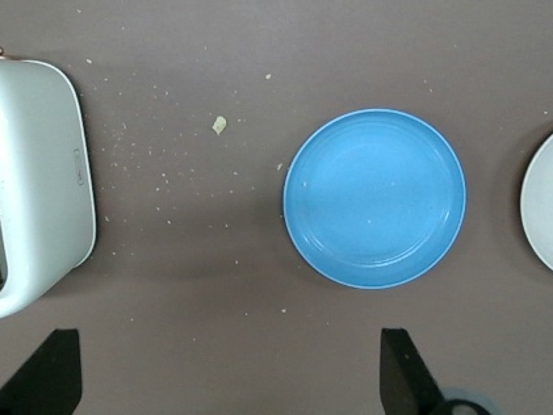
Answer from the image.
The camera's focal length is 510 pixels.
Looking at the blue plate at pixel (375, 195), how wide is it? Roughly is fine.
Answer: About 0.20m
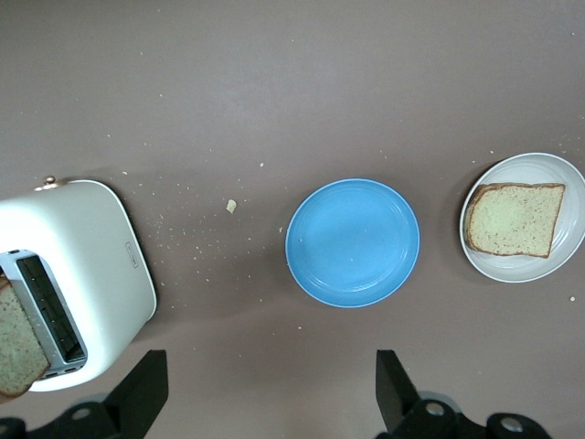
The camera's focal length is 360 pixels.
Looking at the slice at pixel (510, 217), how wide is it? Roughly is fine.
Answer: About 0.14m
